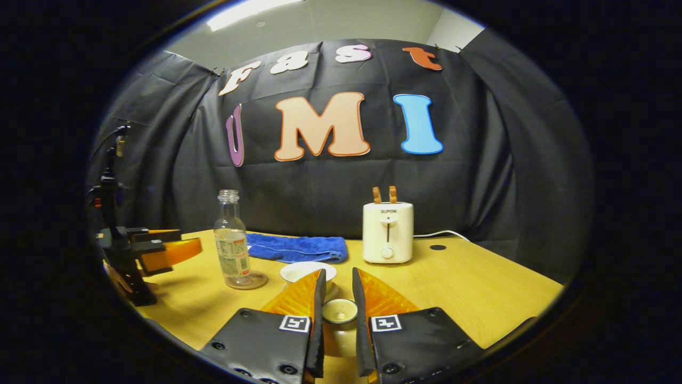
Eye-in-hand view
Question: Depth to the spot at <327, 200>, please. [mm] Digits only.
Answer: 664

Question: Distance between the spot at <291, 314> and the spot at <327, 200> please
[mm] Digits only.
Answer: 602

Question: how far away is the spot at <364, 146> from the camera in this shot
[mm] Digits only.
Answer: 615

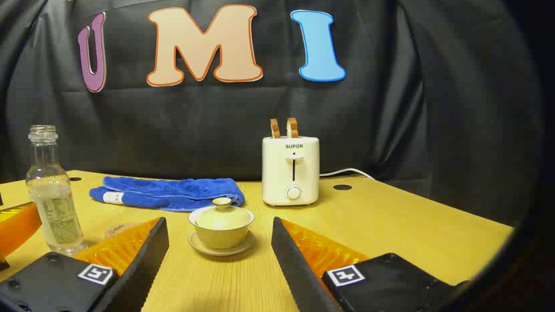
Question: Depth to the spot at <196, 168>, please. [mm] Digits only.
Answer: 697

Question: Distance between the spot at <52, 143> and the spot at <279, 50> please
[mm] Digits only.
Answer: 682

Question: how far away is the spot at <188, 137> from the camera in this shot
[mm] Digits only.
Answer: 652

